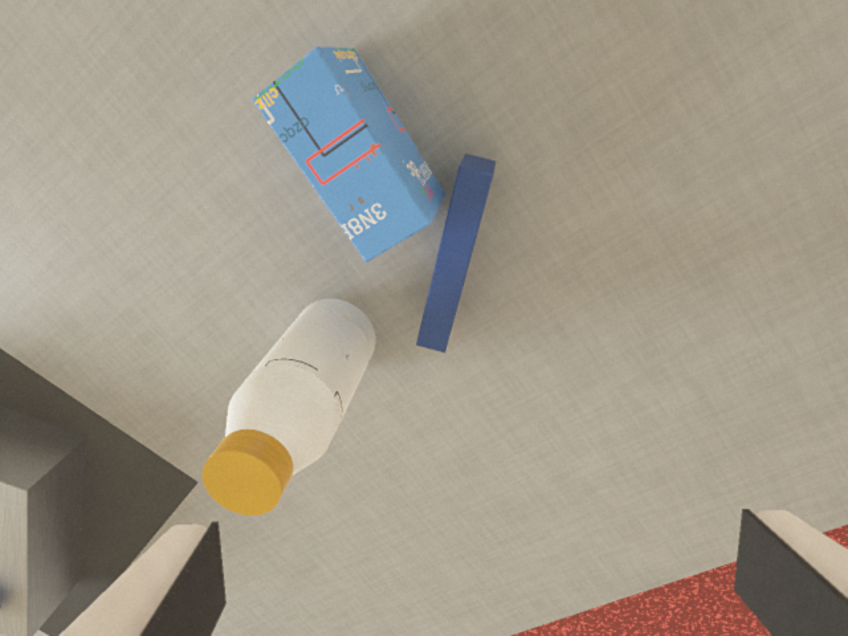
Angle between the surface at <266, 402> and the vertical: 22°
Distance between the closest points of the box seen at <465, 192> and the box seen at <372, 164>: 0.4 cm
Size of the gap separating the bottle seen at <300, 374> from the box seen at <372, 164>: 4.9 cm
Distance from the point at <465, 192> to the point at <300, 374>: 10.2 cm
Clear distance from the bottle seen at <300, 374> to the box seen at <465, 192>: 3.0 cm
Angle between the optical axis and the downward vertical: 26°
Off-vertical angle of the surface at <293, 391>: 20°
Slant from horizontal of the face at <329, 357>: 90°
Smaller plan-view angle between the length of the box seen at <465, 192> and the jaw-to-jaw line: 77°
